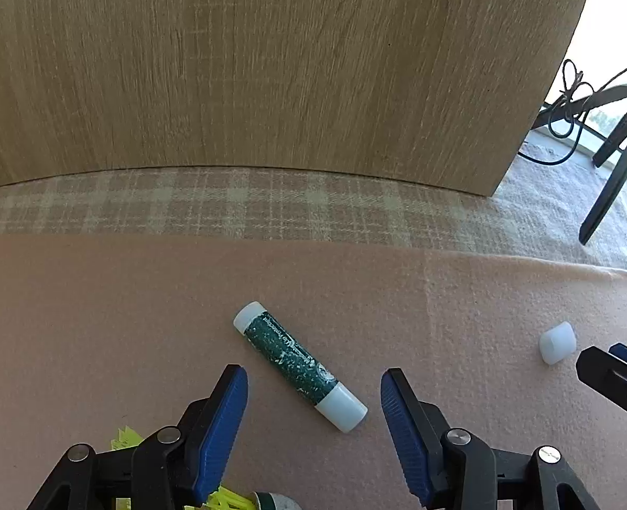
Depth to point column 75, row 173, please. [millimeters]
That's 180 millimeters.
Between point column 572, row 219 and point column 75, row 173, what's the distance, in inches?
16.4 inches or so.
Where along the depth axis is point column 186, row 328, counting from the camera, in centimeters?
Point column 186, row 328 sits about 14.4 centimeters away.
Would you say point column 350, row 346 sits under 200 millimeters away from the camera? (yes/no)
yes
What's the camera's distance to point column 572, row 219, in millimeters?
Close to 231 millimeters.
